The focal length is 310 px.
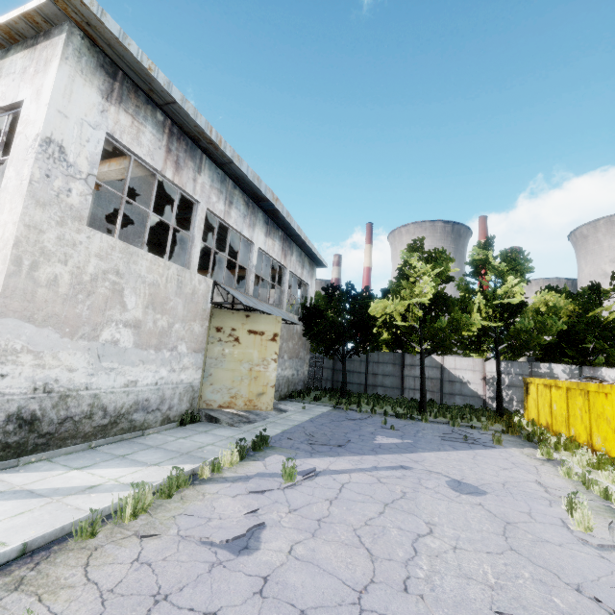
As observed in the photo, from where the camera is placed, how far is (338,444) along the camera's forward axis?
384 inches

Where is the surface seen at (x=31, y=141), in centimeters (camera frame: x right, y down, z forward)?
(-605, -363, 673)

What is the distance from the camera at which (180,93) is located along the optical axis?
944 cm

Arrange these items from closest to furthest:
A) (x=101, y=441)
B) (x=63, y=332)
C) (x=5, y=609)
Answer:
1. (x=5, y=609)
2. (x=63, y=332)
3. (x=101, y=441)

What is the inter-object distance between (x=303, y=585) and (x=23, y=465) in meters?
6.30

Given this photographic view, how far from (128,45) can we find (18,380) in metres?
8.37

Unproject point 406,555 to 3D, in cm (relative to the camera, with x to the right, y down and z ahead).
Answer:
(141, 353, 437)

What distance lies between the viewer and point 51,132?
6.85 m

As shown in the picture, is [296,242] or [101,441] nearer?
[101,441]

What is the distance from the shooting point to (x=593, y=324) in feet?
66.3

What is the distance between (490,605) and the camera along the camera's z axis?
357cm

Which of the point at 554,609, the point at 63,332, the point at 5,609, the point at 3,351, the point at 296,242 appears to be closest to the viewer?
the point at 5,609

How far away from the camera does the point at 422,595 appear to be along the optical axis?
3639 mm

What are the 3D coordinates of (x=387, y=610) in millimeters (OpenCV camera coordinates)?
(878, 3318, 3365)

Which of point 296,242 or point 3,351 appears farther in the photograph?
point 296,242

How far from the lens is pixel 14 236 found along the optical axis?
629cm

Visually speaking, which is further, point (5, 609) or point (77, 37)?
point (77, 37)

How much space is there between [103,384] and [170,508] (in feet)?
15.0

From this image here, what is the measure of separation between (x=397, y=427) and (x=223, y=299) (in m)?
9.27

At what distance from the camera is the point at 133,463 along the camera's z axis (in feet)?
22.5

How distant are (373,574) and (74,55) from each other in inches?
464

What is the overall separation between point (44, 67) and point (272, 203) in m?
9.34

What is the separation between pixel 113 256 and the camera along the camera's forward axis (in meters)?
8.31
